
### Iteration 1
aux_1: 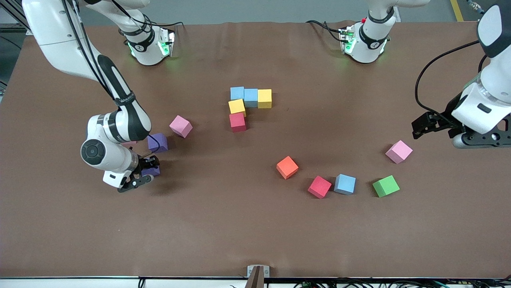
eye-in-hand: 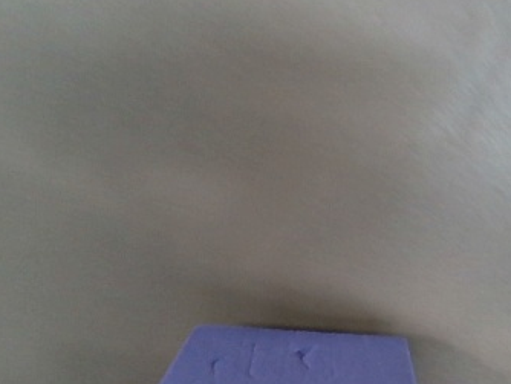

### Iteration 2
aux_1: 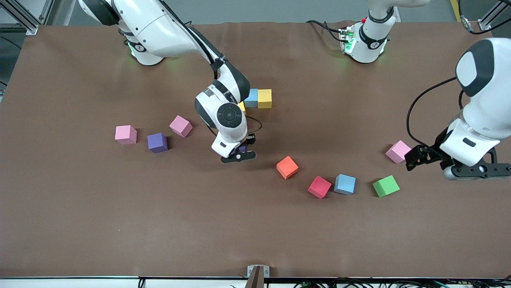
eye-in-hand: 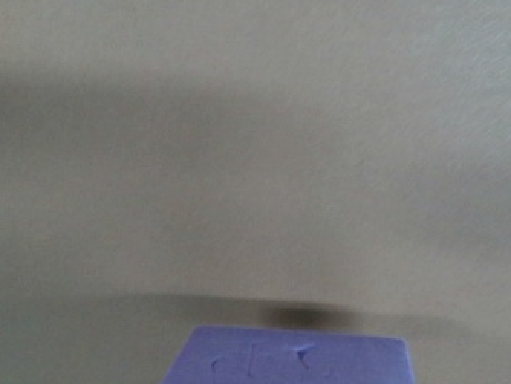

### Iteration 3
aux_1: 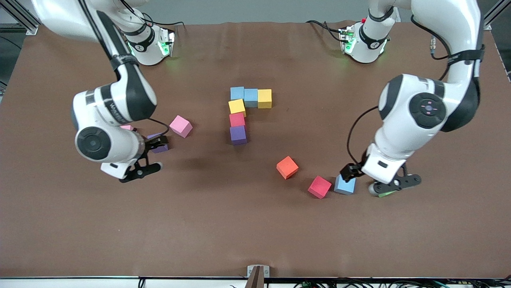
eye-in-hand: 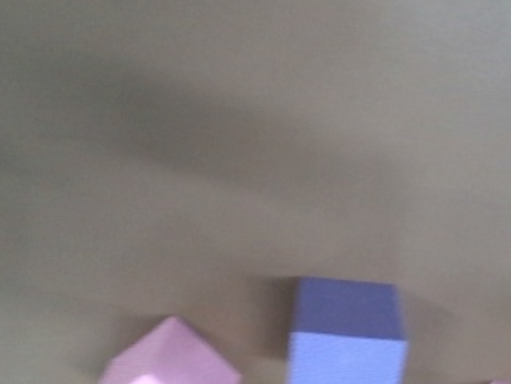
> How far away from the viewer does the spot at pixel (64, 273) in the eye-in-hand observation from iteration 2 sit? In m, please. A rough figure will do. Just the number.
0.21
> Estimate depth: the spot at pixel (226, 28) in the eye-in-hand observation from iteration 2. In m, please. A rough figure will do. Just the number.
0.19
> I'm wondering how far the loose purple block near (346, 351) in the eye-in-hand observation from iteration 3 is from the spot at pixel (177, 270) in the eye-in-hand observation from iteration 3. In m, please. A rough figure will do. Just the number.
0.12
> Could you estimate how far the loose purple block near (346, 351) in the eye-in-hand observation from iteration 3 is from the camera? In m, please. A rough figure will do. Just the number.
0.31
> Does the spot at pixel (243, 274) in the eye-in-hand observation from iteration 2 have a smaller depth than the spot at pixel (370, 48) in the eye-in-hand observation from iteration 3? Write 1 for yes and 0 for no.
1
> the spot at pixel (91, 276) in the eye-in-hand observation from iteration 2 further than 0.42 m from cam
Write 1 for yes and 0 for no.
0
